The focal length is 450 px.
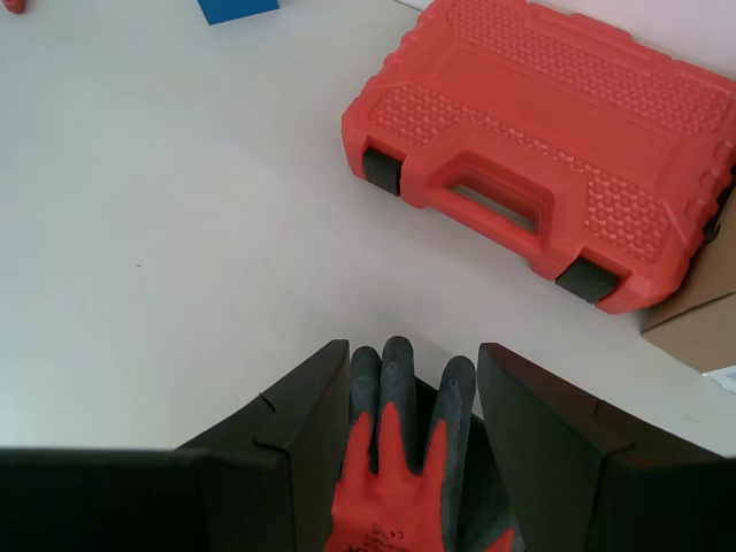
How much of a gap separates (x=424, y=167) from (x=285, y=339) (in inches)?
6.85

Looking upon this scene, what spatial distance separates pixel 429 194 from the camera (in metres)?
0.352

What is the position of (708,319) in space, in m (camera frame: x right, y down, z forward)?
(0.208, 0.025, 0.276)

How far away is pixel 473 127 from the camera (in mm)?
340

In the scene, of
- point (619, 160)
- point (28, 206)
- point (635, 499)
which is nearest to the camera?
point (635, 499)

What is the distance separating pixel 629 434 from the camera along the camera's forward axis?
0.205ft

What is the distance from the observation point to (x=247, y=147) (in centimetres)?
42.5

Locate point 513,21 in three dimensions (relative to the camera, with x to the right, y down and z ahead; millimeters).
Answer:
(117, -218, 374)

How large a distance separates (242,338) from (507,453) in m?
0.307

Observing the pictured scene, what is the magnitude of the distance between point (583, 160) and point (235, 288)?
291 millimetres

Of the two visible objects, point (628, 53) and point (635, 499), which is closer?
point (635, 499)

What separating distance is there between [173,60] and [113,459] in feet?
1.768

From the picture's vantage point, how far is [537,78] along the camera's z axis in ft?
1.155

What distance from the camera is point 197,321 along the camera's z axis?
0.369m

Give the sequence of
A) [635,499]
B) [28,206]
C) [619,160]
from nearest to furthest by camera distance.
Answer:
[635,499], [619,160], [28,206]

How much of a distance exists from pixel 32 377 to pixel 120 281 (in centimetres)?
10.1

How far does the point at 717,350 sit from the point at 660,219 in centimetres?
9.5

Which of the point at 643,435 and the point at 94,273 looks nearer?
the point at 643,435

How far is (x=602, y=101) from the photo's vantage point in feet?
1.121

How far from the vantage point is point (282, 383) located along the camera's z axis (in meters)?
0.078

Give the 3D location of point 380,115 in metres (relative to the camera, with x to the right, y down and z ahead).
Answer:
(0.004, -0.128, 0.349)

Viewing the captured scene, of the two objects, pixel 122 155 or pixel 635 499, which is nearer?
pixel 635 499

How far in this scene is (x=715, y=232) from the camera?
0.998ft
